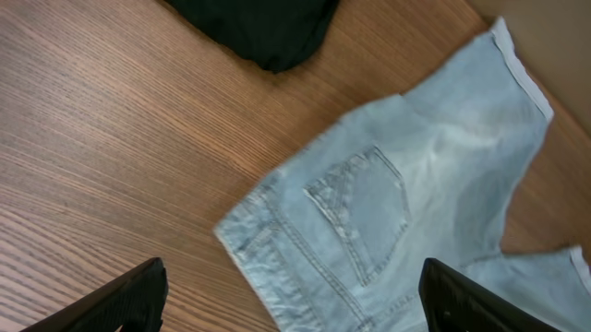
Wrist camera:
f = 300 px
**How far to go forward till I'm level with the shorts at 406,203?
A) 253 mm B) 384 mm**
A)

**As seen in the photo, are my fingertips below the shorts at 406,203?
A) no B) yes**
B)

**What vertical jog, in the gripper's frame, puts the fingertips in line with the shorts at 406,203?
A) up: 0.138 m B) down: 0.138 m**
B)

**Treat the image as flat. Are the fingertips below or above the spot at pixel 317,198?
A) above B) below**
B)

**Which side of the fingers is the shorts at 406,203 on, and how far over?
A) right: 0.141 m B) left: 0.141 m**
A)

